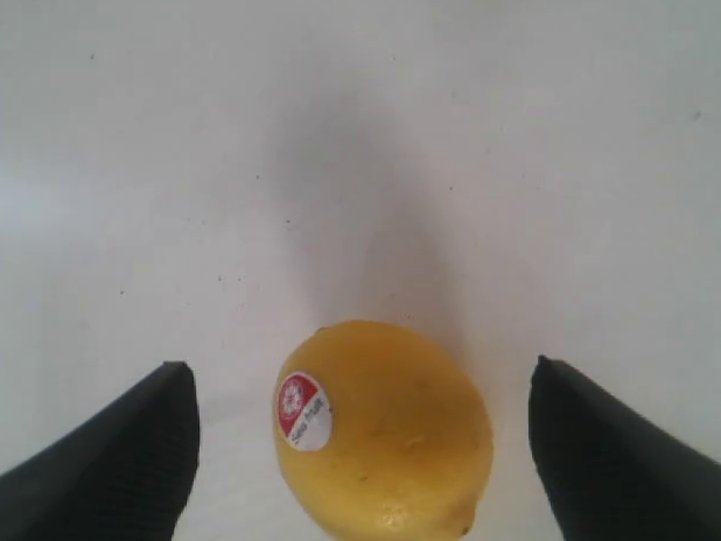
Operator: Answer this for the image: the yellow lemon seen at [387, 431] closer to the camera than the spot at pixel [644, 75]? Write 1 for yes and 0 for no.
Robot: 1
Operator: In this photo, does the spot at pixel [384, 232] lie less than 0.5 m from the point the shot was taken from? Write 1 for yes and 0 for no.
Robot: 1
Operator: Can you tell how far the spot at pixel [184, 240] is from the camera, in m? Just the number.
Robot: 0.239
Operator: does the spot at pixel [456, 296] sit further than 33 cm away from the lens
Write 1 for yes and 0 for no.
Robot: 0
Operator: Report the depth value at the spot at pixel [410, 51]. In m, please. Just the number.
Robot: 0.196
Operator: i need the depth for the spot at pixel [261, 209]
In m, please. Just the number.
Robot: 0.221
